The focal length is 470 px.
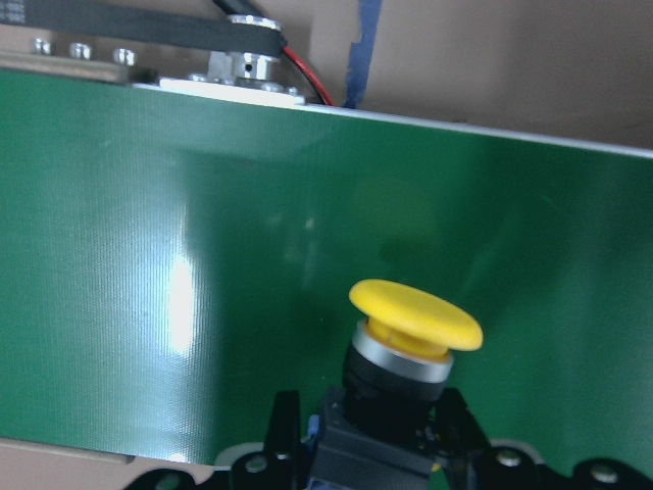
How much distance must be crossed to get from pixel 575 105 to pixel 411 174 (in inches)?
4.38

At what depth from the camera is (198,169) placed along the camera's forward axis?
0.16 m

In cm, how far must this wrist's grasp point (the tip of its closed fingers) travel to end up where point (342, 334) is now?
3.1

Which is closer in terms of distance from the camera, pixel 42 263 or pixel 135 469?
pixel 42 263

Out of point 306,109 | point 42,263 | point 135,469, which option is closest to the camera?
point 306,109

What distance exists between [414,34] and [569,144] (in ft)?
0.30

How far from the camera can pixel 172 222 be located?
0.17 metres

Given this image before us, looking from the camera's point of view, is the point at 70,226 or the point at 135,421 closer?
the point at 70,226

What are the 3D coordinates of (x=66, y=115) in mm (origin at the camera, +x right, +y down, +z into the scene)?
(-87, -43, 156)

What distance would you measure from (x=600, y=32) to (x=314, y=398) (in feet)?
0.65

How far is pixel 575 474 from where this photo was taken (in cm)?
10.4

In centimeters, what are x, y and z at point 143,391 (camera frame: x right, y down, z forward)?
(-7.4, 5.8, 18.8)

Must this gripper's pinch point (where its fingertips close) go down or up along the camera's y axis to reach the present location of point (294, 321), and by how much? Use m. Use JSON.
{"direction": "up", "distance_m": 0.030}

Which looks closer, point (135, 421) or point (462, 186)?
point (462, 186)

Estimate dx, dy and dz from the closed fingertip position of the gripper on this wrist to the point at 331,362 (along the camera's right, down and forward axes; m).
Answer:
(-0.012, -0.013, 0.021)

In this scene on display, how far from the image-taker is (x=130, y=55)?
157 millimetres

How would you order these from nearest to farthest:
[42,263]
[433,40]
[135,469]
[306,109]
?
[306,109] < [42,263] < [433,40] < [135,469]

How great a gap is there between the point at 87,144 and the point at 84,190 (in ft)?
0.05

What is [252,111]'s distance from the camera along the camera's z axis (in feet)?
0.50

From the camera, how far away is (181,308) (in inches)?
6.96

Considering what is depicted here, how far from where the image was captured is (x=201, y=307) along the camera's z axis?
0.18m

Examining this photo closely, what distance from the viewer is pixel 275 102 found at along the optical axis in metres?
0.15

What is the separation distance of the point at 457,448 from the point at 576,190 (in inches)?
3.65

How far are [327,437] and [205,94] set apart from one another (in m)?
0.11

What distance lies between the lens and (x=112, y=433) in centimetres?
19.5

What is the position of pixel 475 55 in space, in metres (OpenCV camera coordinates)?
(0.066, -0.085, 0.211)

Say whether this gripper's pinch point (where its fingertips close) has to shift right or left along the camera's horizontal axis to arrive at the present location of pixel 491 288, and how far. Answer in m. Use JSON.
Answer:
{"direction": "right", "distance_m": 0.046}
